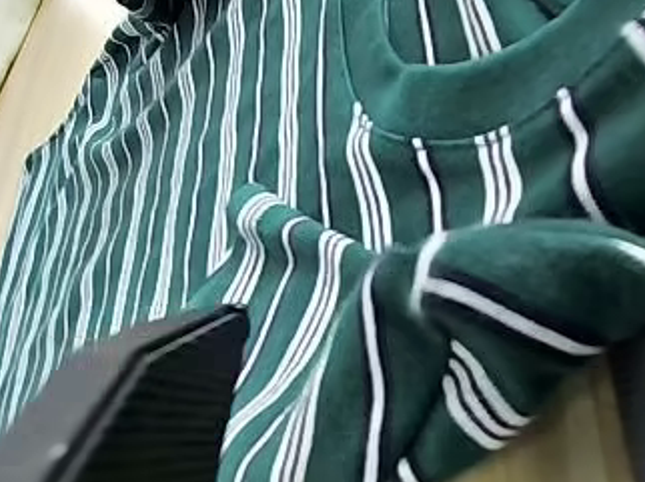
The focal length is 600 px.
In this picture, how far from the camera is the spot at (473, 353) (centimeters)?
approx. 9.0 centimeters
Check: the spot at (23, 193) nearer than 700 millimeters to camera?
yes
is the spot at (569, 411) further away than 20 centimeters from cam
no
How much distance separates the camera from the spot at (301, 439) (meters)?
approx. 0.119 meters
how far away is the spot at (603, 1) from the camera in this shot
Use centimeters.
approx. 11.3 centimeters
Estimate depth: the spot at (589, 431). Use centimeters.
approx. 10.3 centimeters
